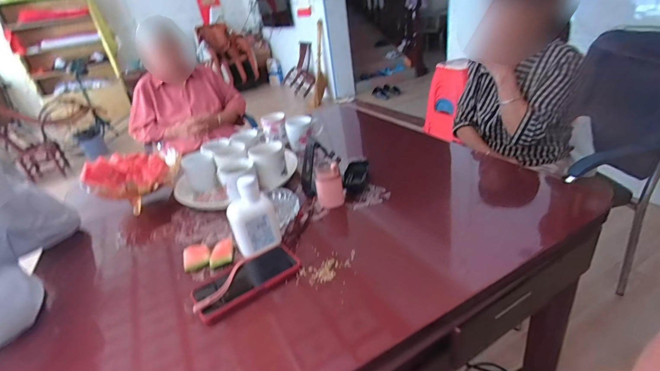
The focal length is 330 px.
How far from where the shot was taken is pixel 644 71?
1.07 m

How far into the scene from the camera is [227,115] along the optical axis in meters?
1.64

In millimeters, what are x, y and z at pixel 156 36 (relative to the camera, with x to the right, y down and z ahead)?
(-826, -711, 1587)

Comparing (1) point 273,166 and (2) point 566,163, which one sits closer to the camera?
(1) point 273,166

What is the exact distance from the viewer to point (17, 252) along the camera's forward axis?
661 mm

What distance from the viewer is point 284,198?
0.71 metres

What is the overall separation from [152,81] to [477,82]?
1.41 metres

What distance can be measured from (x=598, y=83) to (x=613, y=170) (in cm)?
28.5

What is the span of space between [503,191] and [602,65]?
0.48 meters

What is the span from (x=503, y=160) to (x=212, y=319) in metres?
0.96

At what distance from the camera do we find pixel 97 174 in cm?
76.4

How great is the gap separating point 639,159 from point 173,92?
6.059 ft

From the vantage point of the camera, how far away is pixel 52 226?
697 mm

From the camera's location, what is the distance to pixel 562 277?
557mm

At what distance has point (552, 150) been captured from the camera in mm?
1031

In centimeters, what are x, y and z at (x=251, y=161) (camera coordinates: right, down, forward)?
(-17.9, -5.6, 75.9)

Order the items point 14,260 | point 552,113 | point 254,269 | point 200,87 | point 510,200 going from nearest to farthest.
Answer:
1. point 254,269
2. point 14,260
3. point 552,113
4. point 510,200
5. point 200,87

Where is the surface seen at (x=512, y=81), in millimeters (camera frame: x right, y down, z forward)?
(530, -304, 967)

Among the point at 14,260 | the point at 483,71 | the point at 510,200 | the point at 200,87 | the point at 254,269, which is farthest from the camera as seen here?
the point at 200,87

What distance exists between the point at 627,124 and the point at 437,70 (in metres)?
1.15

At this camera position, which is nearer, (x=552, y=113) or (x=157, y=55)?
(x=552, y=113)

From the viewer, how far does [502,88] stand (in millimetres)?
997

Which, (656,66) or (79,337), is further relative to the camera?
(656,66)
